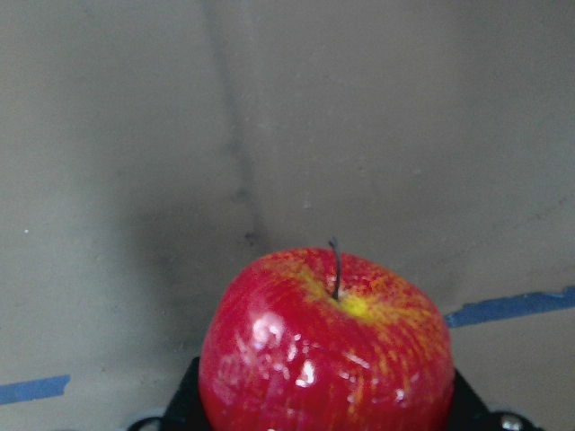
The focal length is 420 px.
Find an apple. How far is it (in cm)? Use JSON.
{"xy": [322, 341], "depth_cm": 11.0}
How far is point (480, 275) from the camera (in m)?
0.17
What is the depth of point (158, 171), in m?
0.17
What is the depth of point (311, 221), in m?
0.17
